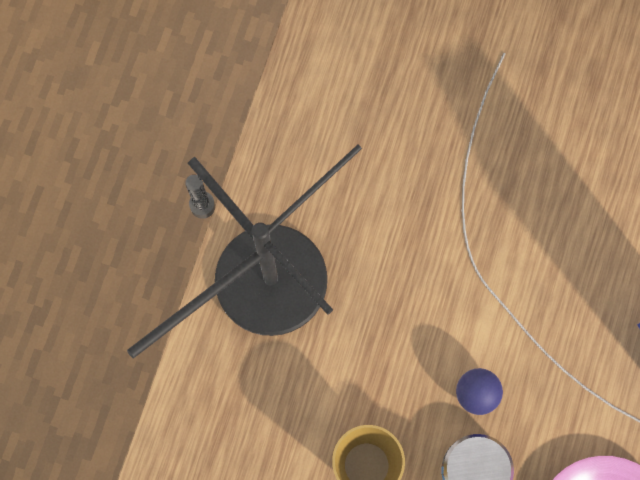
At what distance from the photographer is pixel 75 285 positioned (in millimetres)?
2409

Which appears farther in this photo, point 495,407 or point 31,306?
point 31,306

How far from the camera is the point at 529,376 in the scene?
5.046ft

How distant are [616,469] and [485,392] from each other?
188mm

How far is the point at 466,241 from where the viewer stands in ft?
5.173

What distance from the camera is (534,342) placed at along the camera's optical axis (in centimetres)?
154.6

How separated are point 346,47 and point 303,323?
380 mm

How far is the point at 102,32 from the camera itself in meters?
2.536

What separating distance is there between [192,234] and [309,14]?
2.828 feet

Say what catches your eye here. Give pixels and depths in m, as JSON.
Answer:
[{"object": "bolt", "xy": [199, 198], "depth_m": 1.457}]

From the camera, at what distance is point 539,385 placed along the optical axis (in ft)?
5.037

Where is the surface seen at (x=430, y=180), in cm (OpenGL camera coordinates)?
(14.4, 7.7, -160.0)

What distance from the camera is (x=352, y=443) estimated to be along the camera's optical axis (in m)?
1.492

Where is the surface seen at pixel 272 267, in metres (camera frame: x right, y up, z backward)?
(-0.056, -0.033, -1.464)

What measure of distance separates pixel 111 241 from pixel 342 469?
3.535 ft

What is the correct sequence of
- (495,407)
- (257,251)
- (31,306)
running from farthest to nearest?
(31,306), (495,407), (257,251)

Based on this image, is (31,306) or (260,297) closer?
(260,297)

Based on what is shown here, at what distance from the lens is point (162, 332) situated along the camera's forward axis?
1.347 m
